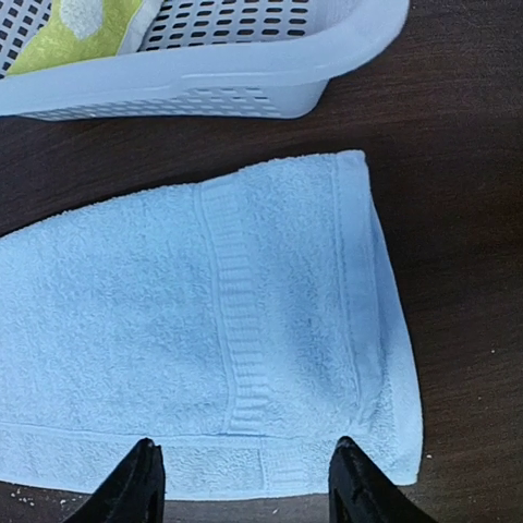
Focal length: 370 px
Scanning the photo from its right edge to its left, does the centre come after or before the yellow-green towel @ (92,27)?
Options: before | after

before

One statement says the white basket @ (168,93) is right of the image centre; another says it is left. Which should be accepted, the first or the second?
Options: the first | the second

the second

